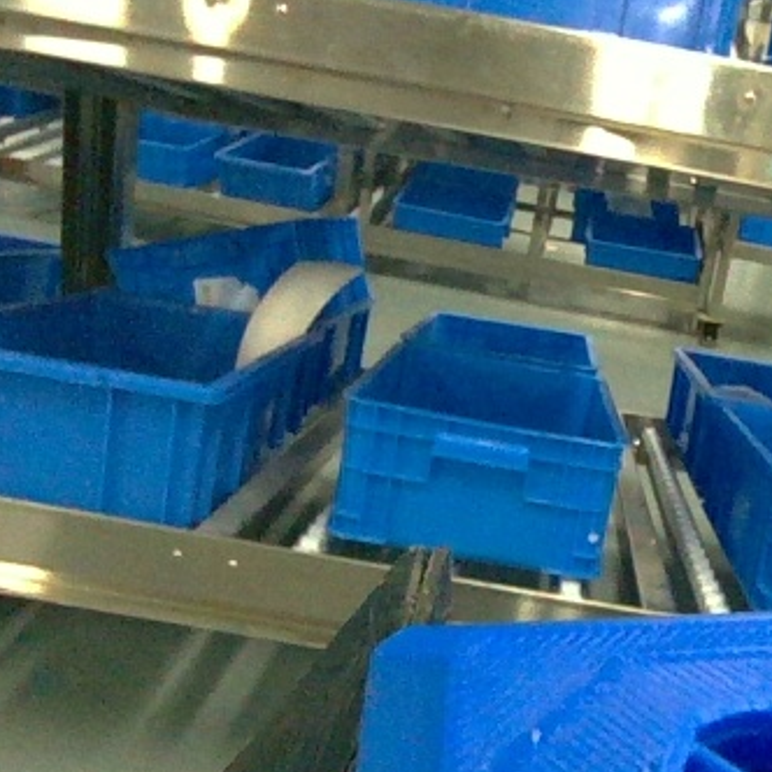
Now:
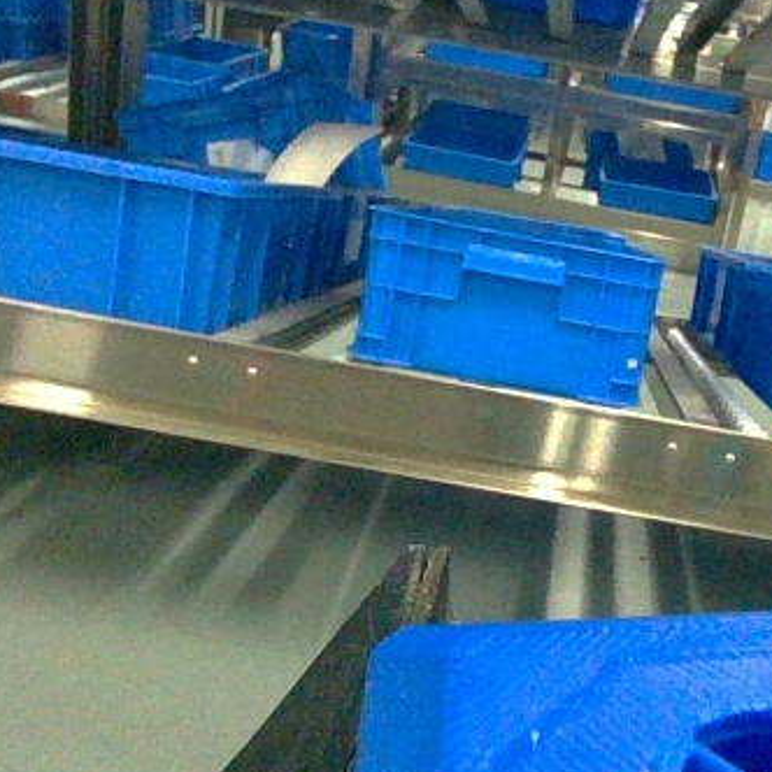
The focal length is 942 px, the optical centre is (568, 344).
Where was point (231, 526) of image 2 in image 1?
[214, 661]
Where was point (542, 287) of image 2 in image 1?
[508, 472]
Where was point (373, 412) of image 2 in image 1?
[346, 600]
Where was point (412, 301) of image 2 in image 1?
[385, 482]
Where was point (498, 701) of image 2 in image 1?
on the gripper
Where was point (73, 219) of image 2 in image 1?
[64, 422]
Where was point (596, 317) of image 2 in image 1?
[558, 497]
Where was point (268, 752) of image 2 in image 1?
on the gripper
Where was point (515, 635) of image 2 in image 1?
on the gripper
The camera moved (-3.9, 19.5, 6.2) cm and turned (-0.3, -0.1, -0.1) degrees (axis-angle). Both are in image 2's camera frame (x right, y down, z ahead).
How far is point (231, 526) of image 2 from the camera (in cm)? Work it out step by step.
Match in image 1: (214, 661)
Lens distortion: small
Without the rotation = (214, 661) rotated by (0.3, 0.1, 0.1) degrees = (216, 655)
Shift in y = 655 - 526 = 129 px
Pixels from centre = 655 - 344 = 311 px
Depth = (focal length * move down - pixels from centre * move ahead) / shift = (942 * 19.5 - 311 * 6.2) / 129 = (18369 - 1928.2) / 129 = 16440.8 / 129 = 127.4 cm
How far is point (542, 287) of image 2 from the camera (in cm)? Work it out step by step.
Match in image 1: (508, 472)
Lens distortion: small
Without the rotation = (508, 472) rotated by (0.3, 0.1, 0.1) degrees = (509, 467)
Shift in y = 467 - 287 = 180 px
Pixels from centre = 467 - 344 = 123 px
Depth = (focal length * move down - pixels from centre * move ahead) / shift = (942 * 19.5 - 123 * 6.2) / 180 = (18369 - 762.6) / 180 = 17606.4 / 180 = 97.8 cm
